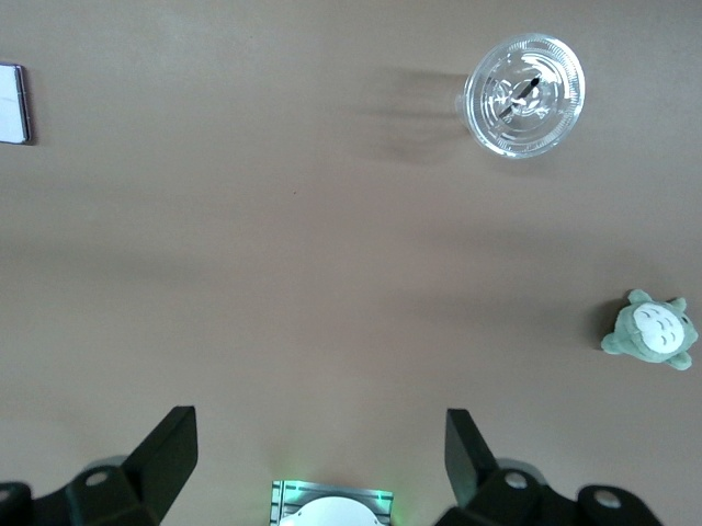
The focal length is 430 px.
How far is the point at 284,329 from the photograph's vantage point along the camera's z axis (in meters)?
0.589

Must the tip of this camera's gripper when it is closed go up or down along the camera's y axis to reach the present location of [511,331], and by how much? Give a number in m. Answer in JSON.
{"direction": "down", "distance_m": 0.033}

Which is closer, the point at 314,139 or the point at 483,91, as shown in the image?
the point at 483,91

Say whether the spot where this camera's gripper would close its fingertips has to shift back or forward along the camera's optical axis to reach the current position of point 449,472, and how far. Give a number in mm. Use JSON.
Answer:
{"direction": "back", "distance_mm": 21}

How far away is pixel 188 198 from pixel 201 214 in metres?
0.024

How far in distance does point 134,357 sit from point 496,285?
0.520 meters

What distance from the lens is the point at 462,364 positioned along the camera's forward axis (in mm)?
603

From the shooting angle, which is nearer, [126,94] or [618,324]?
[126,94]

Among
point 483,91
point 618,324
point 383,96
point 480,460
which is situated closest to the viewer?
point 480,460

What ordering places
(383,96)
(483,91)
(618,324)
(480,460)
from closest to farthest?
(480,460) → (483,91) → (383,96) → (618,324)

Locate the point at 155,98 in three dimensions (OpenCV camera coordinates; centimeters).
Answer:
(-23.3, -19.6, 49.4)

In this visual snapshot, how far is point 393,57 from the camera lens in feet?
1.560

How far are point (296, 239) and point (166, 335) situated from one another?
239mm

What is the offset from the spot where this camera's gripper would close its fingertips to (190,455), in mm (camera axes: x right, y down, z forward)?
(-46, 6, -18)

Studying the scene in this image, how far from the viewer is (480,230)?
1.769ft

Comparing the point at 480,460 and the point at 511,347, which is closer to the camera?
the point at 480,460

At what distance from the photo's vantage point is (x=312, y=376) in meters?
0.614

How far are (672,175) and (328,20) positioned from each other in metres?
0.449

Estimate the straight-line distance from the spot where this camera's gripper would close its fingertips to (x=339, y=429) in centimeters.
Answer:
51.7

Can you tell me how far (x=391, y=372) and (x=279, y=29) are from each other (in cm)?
46.0

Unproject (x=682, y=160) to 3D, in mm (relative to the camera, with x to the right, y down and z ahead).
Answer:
(396, -125, 506)

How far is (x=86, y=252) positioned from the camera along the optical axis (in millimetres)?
558

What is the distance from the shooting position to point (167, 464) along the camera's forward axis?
126 mm

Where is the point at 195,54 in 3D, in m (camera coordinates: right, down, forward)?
(-0.179, -0.239, 0.478)

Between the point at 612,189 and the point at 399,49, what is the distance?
0.308m

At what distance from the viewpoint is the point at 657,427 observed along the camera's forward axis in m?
0.632

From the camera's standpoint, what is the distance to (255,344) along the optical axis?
59.8cm
